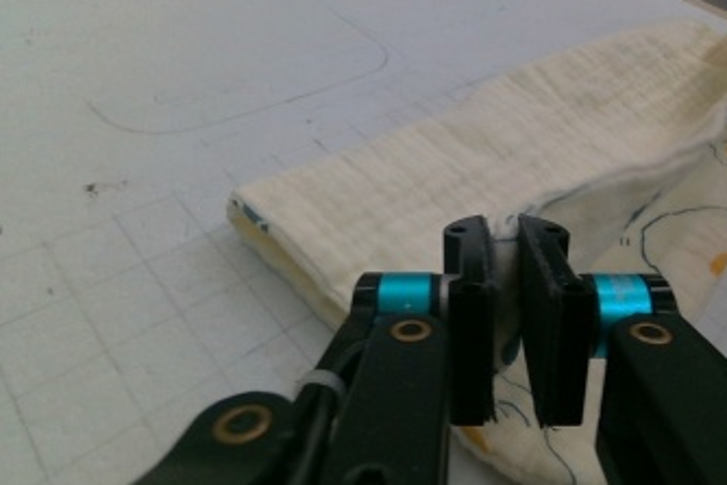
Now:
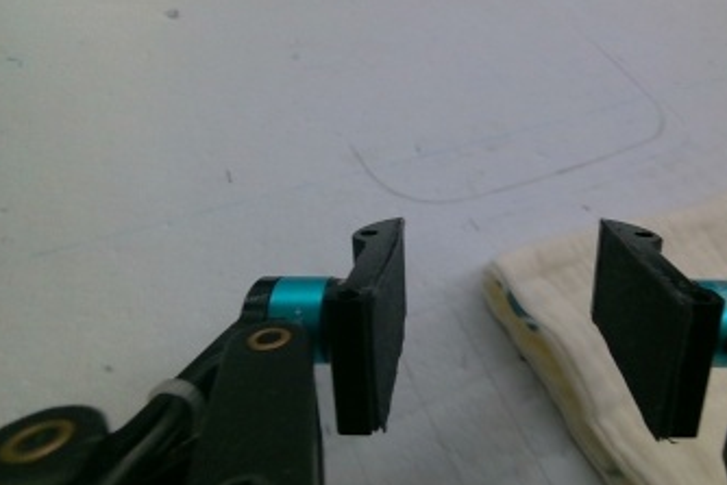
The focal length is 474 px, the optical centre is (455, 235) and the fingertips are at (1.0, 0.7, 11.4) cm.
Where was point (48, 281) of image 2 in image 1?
out of view
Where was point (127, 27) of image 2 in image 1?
out of view
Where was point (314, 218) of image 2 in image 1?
[45, 157]
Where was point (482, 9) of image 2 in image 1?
out of view
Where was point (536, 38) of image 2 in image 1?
[277, 10]
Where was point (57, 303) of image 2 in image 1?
out of view
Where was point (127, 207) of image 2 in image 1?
out of view
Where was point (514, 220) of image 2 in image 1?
[243, 136]
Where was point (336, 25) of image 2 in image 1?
[75, 14]
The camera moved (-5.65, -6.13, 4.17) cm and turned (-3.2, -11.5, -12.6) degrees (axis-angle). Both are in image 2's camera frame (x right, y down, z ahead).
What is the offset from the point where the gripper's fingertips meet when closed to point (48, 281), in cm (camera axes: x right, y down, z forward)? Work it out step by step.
In image 1: out of view, so can't triangulate
Depth by eye ≈ 12.5 cm
Right of the camera = (x − centre x) × depth / focal length = (48 − 455) × 12.5 / 474 = -10.7 cm
Down from the camera = (y − centre y) × depth / focal length = (281 − 235) × 12.5 / 474 = 1.2 cm
Offset = (right, down, depth) − fingertips = (-10.7, 1.2, 12.5) − (1.0, 0.7, 11.4) = (-11.7, 0.5, 1.1) cm
Between the fingers? no
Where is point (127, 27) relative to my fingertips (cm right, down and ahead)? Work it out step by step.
In image 1: out of view, so can't triangulate
Depth by eye ≈ 19.3 cm
Right of the camera ≈ -13.5 cm
Down from the camera ≈ -8.6 cm
Offset = (right, down, depth) − fingertips = (-13.5, -8.6, 19.3) − (1.0, 0.7, 11.4) = (-14.5, -9.3, 7.9) cm
Between the fingers? no
